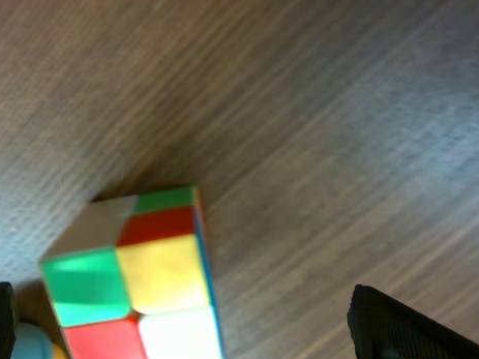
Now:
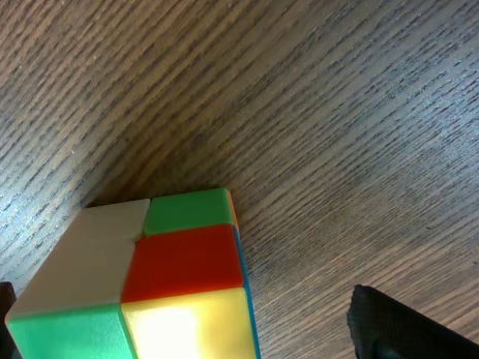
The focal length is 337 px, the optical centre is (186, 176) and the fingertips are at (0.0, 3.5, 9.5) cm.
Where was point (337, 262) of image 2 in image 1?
[284, 246]
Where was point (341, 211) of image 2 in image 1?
[283, 204]
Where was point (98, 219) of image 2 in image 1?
[100, 208]
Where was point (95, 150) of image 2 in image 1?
[97, 159]
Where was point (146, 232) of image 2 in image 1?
[135, 213]
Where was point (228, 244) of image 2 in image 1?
[188, 214]
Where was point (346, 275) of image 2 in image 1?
[290, 256]
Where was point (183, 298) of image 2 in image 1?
[156, 242]
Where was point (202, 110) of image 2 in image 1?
[175, 129]
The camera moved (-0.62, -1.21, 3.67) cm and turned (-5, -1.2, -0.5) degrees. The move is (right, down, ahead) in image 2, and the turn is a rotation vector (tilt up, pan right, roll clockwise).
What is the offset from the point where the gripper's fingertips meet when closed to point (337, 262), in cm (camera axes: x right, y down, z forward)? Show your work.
In image 1: (284, 246)
Lens distortion: small
Corrected for the turn = (284, 246) rotated by (5, 1.2, 0.5) degrees = (290, 217)
Shift in x = 290 − 337 = -47 px
Pixels from centre = 290 − 186 = 104 px
Depth = (focal length × move right − pixels from centre × move ahead) / shift = (337 × (-0.62) − 104 × 3.67) / (-47) = (-208.94 − 381.68) / (-47) = -590.62 / (-47) = 12.6 cm
Right of the camera = (x − centre x) × depth / focal length = (337 − 186) × 12.6 / 337 = 5.6 cm
Down from the camera = (y − centre y) × depth / focal length = (262 − 176) × 12.6 / 337 = 3.2 cm
From the fingertips = (right, down, depth) − fingertips = (5.6, 3.2, 12.6) − (0.0, 3.5, 9.5) = (5.6, -0.3, 3.1) cm
If I closed now, would that point be between the fingertips? no
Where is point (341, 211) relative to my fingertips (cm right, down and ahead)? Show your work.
In image 1: (283, 204)
Lens distortion: small
Corrected for the turn = (283, 204) rotated by (5, 1.2, 0.5) degrees = (290, 175)
Shift in x = 290 − 341 = -51 px
Pixels from centre = 290 − 186 = 104 px
Depth = (focal length × move right − pixels from centre × move ahead) / shift = (337 × (-0.62) − 104 × 3.67) / (-51) = (-208.94 − 381.68) / (-51) = -590.62 / (-51) = 11.6 cm
Right of the camera = (x − centre x) × depth / focal length = (341 − 186) × 11.6 / 337 = 5.3 cm
Down from the camera = (y − centre y) × depth / focal length = (211 − 176) × 11.6 / 337 = 1.2 cm
From the fingertips = (right, down, depth) − fingertips = (5.3, 1.2, 11.6) − (0.0, 3.5, 9.5) = (5.3, -2.3, 2.1) cm
If I closed now, would that point be between the fingertips? no
